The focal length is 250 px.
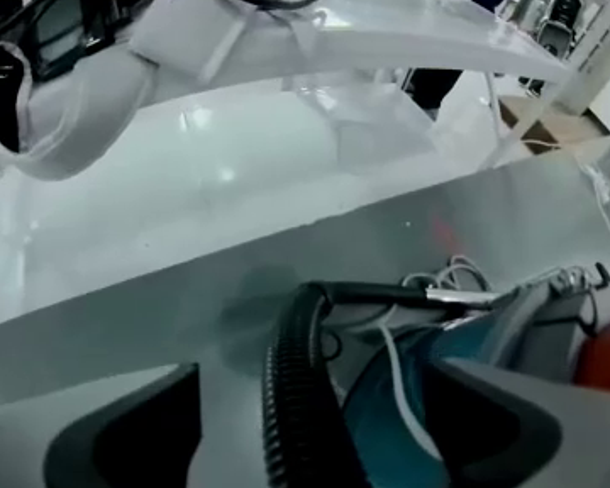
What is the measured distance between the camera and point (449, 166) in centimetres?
83.2

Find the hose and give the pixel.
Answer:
(312, 483)

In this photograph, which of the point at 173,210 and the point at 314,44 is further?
the point at 173,210

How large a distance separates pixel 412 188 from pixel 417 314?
0.427m

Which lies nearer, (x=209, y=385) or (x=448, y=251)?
(x=209, y=385)

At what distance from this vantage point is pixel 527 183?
702 mm

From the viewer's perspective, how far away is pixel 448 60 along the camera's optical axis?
295 millimetres

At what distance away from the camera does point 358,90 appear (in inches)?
37.59

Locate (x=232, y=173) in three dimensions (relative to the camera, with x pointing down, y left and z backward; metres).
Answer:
(-0.194, 0.199, -0.677)

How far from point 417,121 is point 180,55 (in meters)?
1.008

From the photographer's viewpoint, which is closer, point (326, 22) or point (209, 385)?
point (326, 22)

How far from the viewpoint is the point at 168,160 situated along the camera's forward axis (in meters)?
0.674

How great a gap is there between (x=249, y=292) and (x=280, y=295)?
54 mm

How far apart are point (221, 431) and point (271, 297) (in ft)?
0.771

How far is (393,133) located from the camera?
2.801ft

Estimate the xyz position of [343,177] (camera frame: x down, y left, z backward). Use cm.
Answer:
(-19.4, -11.0, -71.7)

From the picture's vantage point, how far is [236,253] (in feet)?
1.534

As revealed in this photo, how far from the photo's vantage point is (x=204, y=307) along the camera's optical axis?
0.417 m
